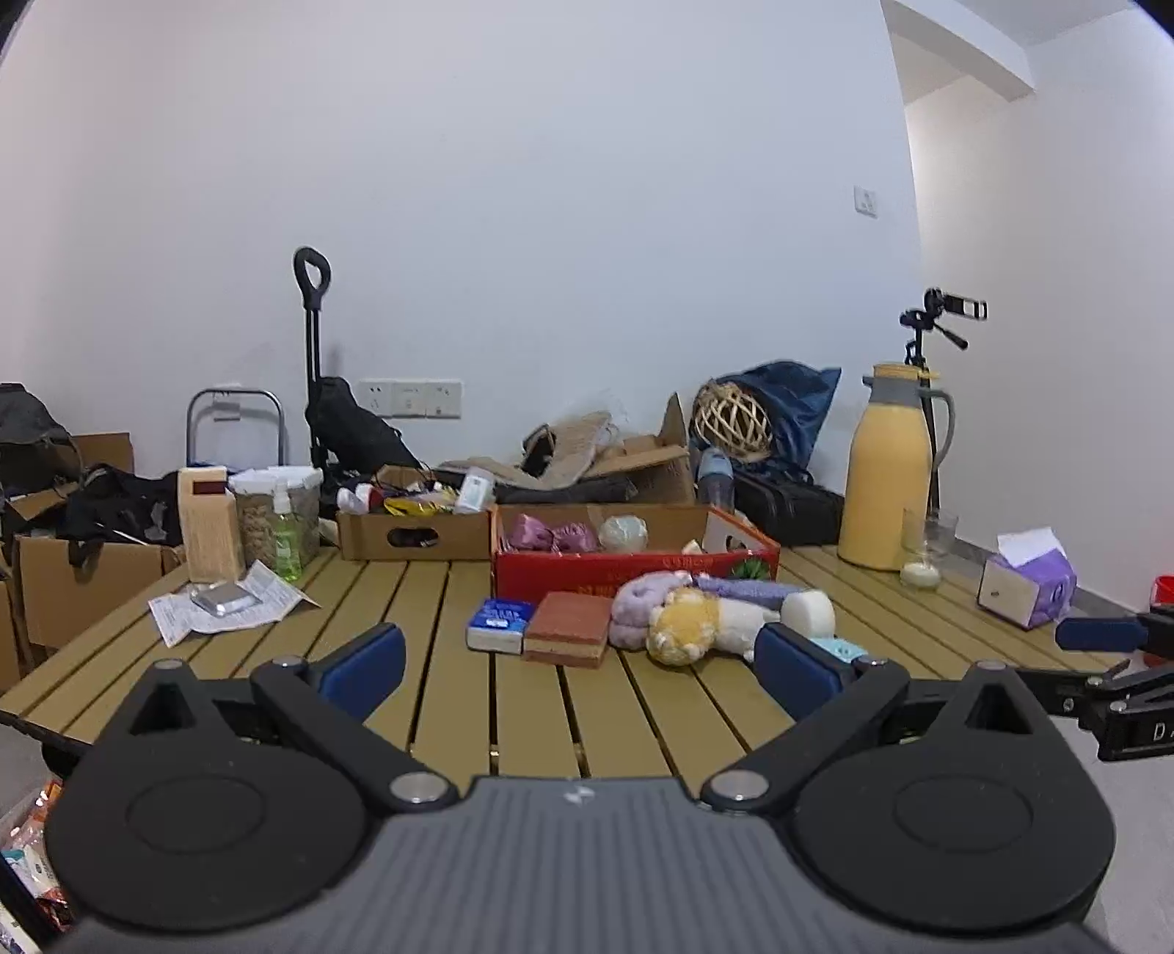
To slide the pale green ball until it touches the tape roll, which way, left or right, must the pale green ball be pushed as seen in the image?
right
Trimming one side off the image so that the tape roll is cut out, which side goes, the right or left?
right
If you moved straight from the lens to each object at the same pace, which trip, to the brown block @ (571, 627) or the pale green ball, would be quicker?
the brown block
From the camera's perspective, is 'to the right of the yellow jug' a wrong description of where the pale green ball is?
yes
If a visual-servo error is the brown block @ (571, 627)'s pixel position minus the yellow jug's, does the x part of that error point left or right?
left
Suppose someone stood far beyond both objects, looking straight back toward the camera. Which would be nearer to them, the pale green ball or the tape roll?
the pale green ball
